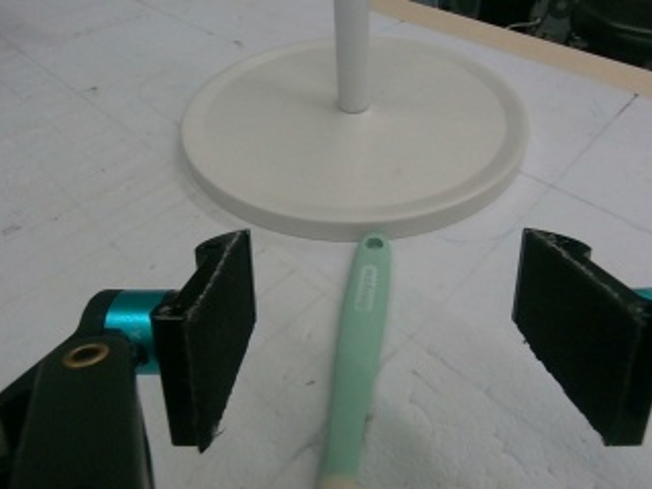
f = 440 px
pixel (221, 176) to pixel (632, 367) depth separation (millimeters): 159
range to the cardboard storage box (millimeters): not in the image
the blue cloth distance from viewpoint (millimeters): not in frame
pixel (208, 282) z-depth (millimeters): 79
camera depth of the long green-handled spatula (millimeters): 168
